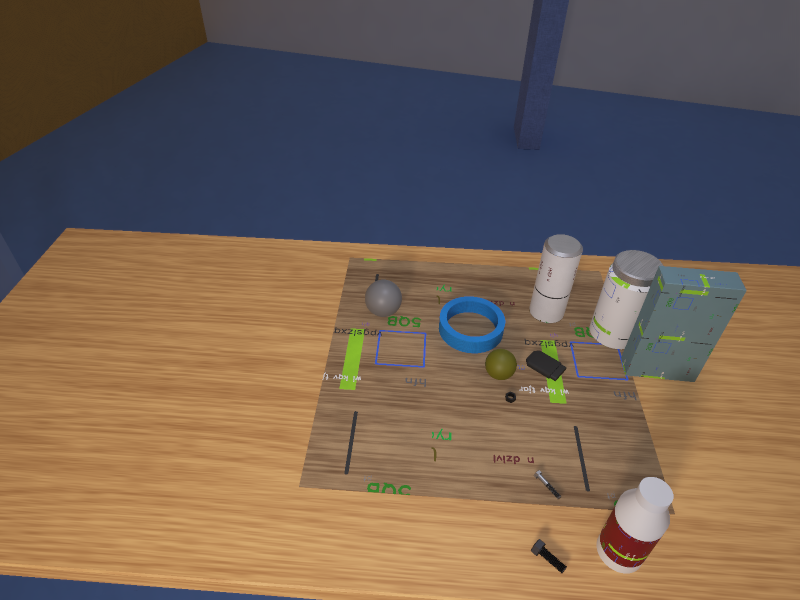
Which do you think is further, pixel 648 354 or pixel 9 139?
pixel 9 139

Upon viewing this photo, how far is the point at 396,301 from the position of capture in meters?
0.833

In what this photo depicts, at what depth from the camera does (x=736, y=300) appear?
26.55 inches

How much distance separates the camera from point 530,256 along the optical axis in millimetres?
984

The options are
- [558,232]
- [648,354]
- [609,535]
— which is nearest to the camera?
[609,535]

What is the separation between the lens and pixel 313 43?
4.165 meters

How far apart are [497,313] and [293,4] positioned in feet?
12.932

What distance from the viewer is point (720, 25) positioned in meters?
3.356

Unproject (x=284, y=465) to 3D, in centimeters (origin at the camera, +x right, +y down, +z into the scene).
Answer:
(-13.8, 19.8, 67.2)

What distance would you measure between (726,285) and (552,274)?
0.214 m

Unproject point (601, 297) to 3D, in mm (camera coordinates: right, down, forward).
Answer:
(285, -4, 795)

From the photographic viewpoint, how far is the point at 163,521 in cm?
61.8

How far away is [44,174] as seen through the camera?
112.75 inches

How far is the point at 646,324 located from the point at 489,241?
1799mm

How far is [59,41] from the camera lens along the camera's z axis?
3.146 metres

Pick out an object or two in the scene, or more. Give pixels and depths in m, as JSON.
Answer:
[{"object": "jar", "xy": [623, 297], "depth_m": 0.754}]

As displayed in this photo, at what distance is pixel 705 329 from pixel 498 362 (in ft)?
0.860

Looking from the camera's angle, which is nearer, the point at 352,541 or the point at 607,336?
the point at 352,541
